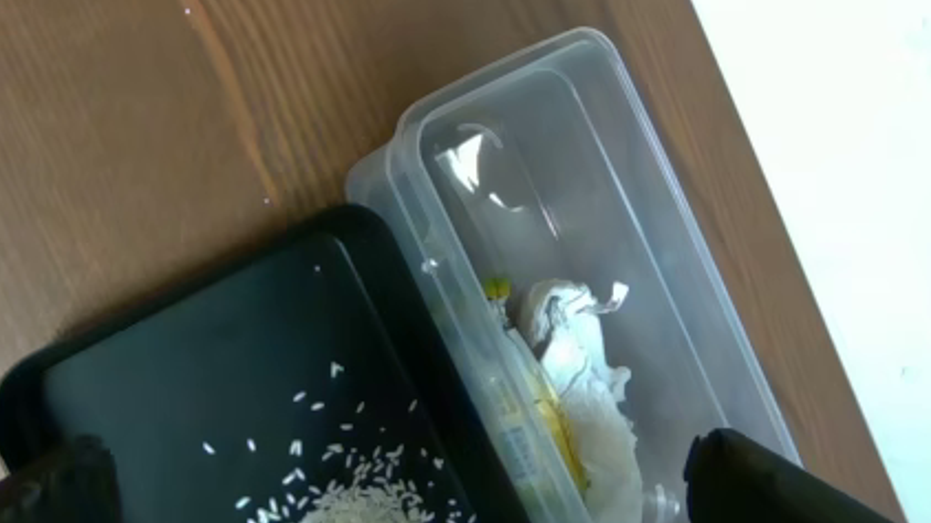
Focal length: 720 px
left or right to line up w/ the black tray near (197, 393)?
left
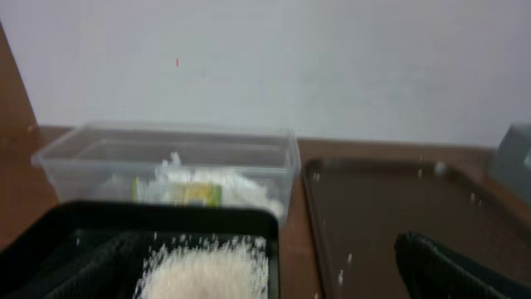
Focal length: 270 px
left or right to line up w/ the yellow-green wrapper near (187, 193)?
left
